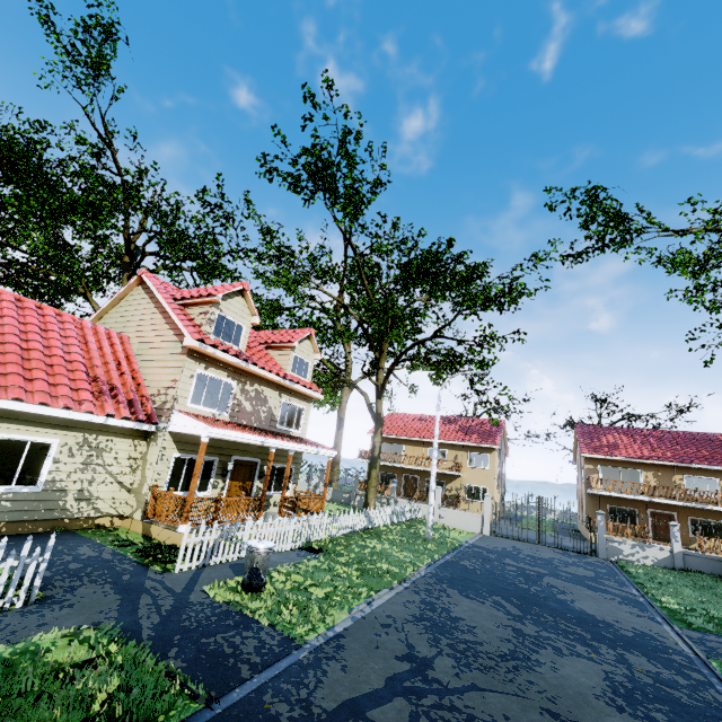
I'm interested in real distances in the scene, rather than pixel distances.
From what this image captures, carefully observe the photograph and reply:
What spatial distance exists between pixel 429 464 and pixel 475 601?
944 inches

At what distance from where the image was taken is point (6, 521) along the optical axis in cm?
916

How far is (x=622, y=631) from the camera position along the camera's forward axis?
9.32 meters

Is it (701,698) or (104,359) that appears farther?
(104,359)

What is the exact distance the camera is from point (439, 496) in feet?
83.0

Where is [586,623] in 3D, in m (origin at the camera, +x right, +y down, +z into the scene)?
(5.93, 6.91, 9.52)

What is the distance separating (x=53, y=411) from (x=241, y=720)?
9.07 meters

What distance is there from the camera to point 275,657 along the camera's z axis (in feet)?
19.3

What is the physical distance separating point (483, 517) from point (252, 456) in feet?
53.9

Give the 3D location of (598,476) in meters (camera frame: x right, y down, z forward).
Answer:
(19.81, 9.64, 30.11)

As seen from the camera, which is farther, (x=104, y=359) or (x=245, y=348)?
(x=245, y=348)

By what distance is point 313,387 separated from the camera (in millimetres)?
19016

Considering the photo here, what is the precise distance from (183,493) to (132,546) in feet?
9.21

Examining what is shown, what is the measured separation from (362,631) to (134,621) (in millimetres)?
4171

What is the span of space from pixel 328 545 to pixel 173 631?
825 cm

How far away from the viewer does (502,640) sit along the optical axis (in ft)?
25.4

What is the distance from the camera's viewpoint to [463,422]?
130ft

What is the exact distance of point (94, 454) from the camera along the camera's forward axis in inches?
430

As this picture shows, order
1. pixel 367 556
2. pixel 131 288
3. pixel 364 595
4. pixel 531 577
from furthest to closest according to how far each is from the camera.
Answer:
pixel 131 288 > pixel 531 577 > pixel 367 556 > pixel 364 595

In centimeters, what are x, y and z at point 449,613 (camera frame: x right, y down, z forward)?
(218, 620, 888)

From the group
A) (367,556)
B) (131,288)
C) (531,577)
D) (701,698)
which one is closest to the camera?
(701,698)

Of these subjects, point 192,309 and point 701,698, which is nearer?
point 701,698

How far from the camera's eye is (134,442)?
39.4ft
